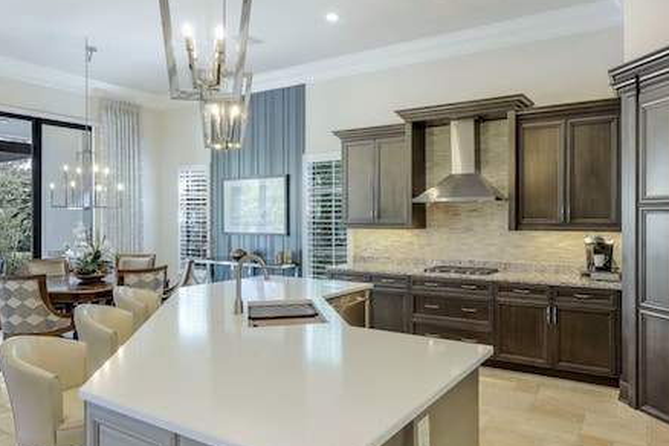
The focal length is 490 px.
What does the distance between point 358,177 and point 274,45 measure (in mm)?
1845

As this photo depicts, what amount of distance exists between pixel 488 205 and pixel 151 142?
18.8 ft

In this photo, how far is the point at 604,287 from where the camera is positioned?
4105 millimetres

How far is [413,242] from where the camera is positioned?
5811 millimetres

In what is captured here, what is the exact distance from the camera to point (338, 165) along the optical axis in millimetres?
6444

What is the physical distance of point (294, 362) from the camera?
200cm

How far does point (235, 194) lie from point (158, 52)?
2228 millimetres

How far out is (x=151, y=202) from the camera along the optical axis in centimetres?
834

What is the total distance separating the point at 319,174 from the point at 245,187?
1350 mm

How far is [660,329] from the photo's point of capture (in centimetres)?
341

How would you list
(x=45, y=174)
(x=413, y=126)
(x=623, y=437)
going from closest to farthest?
(x=623, y=437) < (x=413, y=126) < (x=45, y=174)

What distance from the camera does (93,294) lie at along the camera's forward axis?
4970 millimetres

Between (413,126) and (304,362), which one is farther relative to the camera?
(413,126)

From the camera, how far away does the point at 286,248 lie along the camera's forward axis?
6.88 meters

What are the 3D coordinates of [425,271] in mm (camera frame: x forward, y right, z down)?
(5378, 1014, 533)

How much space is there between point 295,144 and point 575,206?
3.78 m

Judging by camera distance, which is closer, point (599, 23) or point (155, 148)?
point (599, 23)

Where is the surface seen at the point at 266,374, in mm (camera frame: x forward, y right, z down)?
(1843, -249, 565)

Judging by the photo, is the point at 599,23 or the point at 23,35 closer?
the point at 599,23

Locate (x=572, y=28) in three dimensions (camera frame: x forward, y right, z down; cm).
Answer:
(477, 239, -195)

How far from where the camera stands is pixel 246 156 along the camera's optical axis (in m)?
7.35

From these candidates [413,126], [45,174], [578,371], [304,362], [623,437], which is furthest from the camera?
[45,174]

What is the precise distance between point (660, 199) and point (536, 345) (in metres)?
1.75
